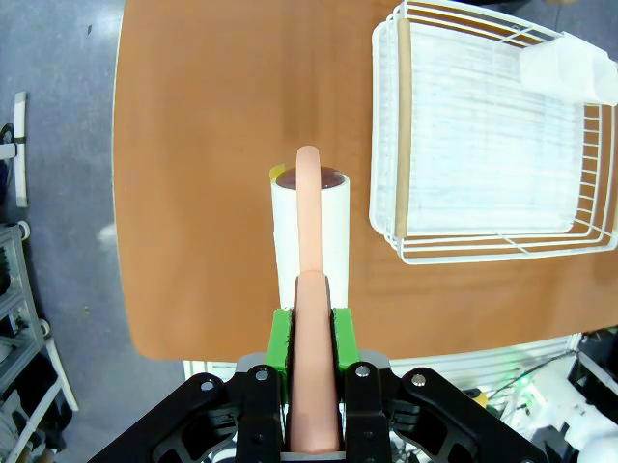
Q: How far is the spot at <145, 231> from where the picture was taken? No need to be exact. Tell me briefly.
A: Maybe 19 inches.
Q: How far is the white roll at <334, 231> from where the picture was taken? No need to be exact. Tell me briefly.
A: Somewhere near 7 inches.
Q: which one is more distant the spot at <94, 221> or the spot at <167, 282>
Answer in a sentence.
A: It would be the spot at <94, 221>.
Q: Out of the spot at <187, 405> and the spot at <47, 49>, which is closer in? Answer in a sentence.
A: That would be the spot at <187, 405>.
